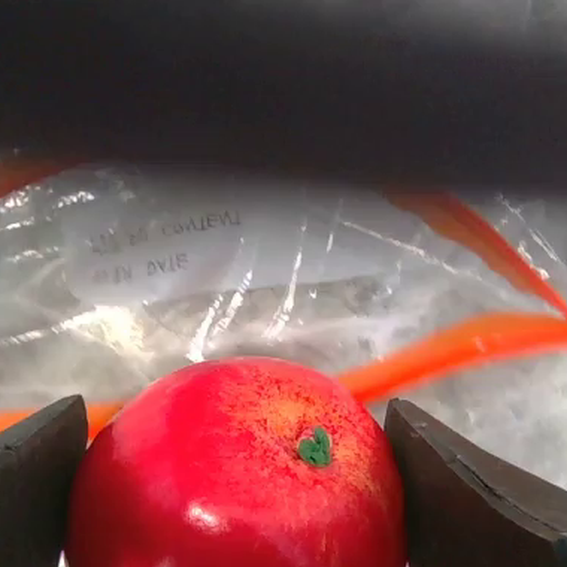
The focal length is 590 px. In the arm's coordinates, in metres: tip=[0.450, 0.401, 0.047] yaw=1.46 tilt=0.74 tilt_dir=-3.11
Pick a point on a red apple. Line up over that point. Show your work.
Red apple: at (236, 551)
Spot straight below the gripper: (233, 411)
Error right in the picture ≈ 0.010 m
Error up in the picture ≈ -0.007 m
Picture right, in the arm's axes = (cos(yaw), sin(yaw)) = (cos(1.46), sin(1.46)) = (0.111, 0.994)
Picture up, in the arm's axes = (-sin(yaw), cos(yaw)) = (-0.994, 0.111)
Move = error right · picture right + error up · picture up = 0.010 · (0.111, 0.994) + (-0.007) · (-0.994, 0.111) = (0.008, 0.009) m
Goal = tip + move = (0.450, 0.401) + (0.008, 0.009) = (0.458, 0.410) m
Length of the move = √(0.008² + 0.009²) = 0.012 m
Lined up to begin with (within 0.02 m)? 0.012 < 0.02, so yes
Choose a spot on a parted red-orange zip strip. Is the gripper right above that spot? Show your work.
Parted red-orange zip strip: at (482, 342)
Spot straight below the gripper: (233, 411)
Error right in the picture ≈ 0.067 m
Error up in the picture ≈ 0.015 m
Picture right, in the arm's axes = (cos(yaw), sin(yaw)) = (cos(1.46), sin(1.46)) = (0.111, 0.994)
Picture up, in the arm's axes = (-sin(yaw), cos(yaw)) = (-0.994, 0.111)
Move = error right · picture right + error up · picture up = 0.067 · (0.111, 0.994) + 0.015 · (-0.994, 0.111) = (-0.007, 0.068) m
Goal = tip + move = (0.450, 0.401) + (-0.007, 0.068) = (0.443, 0.469) m
Length of the move = √((-0.007)² + 0.068²) = 0.068 m
Lined up (within 0.02 m)? 0.068 ≥ 0.02, so no
